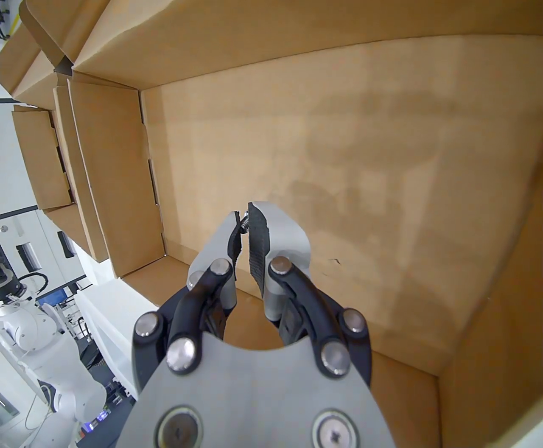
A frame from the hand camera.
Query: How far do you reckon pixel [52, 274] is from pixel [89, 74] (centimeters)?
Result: 94.0
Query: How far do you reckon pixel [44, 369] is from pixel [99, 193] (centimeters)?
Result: 53.3
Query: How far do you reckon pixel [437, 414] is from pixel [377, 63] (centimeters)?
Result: 20.9
